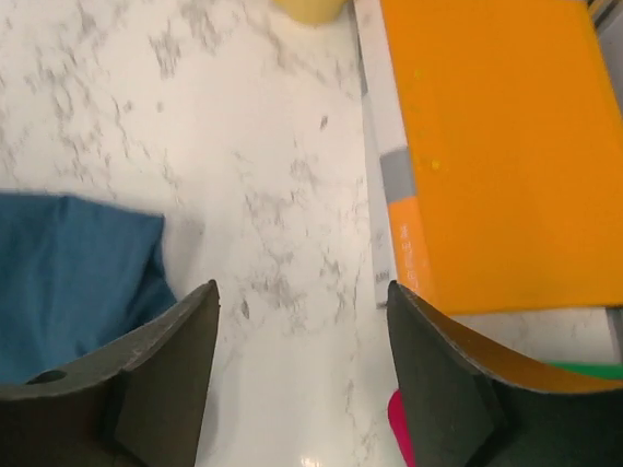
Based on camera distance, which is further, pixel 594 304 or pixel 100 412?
pixel 594 304

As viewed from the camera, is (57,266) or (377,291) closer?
(57,266)

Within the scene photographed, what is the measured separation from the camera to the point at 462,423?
3.05 inches

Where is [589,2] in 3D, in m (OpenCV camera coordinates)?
(0.290, -0.241, 0.445)

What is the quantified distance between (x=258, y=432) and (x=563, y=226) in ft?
0.901

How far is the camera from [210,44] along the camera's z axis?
396mm

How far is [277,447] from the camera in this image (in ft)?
0.911

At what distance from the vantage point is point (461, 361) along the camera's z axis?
8.2 centimetres

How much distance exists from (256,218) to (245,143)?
0.069 metres

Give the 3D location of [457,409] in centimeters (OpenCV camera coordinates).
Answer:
(2.7, 3.3, 8.0)

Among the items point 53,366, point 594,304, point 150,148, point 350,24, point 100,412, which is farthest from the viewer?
point 350,24

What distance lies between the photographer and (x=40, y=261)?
27.2 cm

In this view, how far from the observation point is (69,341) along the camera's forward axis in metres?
0.239

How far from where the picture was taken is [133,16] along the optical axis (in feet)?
1.316

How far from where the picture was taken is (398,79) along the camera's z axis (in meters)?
0.352

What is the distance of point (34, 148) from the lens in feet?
1.127

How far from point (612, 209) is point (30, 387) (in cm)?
41.4

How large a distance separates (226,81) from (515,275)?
0.287m

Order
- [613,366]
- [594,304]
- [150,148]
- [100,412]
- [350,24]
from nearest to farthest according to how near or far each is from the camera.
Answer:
[100,412] < [613,366] < [594,304] < [150,148] < [350,24]

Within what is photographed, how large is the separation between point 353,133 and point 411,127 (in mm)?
55

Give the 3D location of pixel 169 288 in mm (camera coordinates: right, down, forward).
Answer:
(-102, 40, 307)

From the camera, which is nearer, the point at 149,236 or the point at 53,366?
the point at 53,366

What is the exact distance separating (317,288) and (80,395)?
262mm
